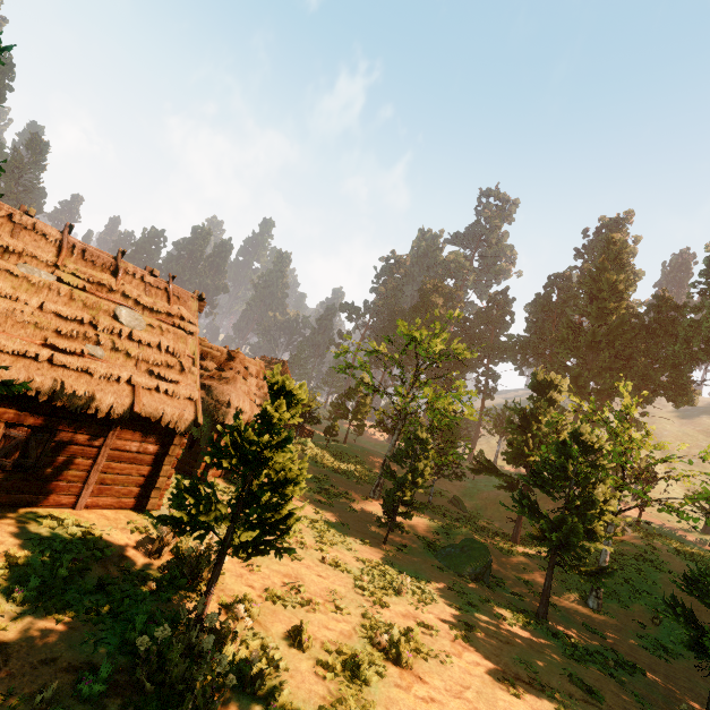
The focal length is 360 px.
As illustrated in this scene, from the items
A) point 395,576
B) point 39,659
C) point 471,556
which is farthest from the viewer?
point 471,556

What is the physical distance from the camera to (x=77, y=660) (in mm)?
6536

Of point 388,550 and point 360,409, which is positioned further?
point 360,409

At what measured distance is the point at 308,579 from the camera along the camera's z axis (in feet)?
40.8

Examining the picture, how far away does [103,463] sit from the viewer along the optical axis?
11.3m

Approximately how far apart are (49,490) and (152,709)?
7.18 m

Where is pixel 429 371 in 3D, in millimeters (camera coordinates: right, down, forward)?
(12993, 3013, 62884)

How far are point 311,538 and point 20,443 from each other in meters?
11.0

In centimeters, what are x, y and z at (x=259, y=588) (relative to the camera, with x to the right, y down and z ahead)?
(-285, 701, 1088)

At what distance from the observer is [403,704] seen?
27.0 feet

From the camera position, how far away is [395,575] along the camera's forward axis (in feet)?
49.2

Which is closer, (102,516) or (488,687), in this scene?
(488,687)

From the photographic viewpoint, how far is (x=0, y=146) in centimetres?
7724

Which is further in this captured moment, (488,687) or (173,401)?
(173,401)

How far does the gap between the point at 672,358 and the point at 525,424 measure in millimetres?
20517

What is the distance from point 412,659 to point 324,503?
12872 millimetres

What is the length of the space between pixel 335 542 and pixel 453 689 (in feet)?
25.3

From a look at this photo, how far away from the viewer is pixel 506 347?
5692cm

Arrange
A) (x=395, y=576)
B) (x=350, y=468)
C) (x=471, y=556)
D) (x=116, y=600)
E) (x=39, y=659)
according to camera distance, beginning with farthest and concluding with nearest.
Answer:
(x=350, y=468) → (x=471, y=556) → (x=395, y=576) → (x=116, y=600) → (x=39, y=659)

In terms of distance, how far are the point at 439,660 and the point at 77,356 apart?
13.7m

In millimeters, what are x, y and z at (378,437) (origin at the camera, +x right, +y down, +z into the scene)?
(4338, 15081, 65813)

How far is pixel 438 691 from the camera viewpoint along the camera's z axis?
29.8 ft

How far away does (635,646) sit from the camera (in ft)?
54.0
